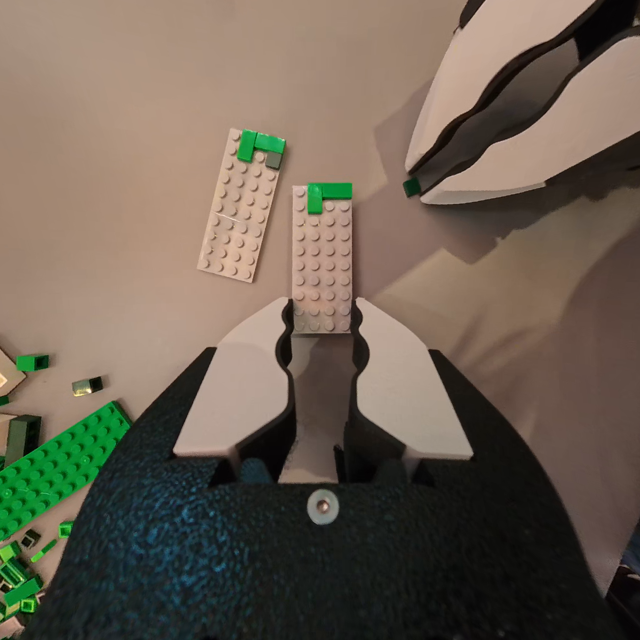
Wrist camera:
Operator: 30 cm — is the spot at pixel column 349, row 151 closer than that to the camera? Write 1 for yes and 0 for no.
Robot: 1
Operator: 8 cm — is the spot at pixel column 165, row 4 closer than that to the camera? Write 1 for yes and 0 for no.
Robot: 0
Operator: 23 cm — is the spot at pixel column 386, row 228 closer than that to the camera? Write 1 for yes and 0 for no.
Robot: 1
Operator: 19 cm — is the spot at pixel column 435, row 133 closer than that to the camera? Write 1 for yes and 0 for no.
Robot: 1
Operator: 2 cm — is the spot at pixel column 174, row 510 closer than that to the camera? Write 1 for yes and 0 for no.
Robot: 0
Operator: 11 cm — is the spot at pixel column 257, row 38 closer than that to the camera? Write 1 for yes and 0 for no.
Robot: 0
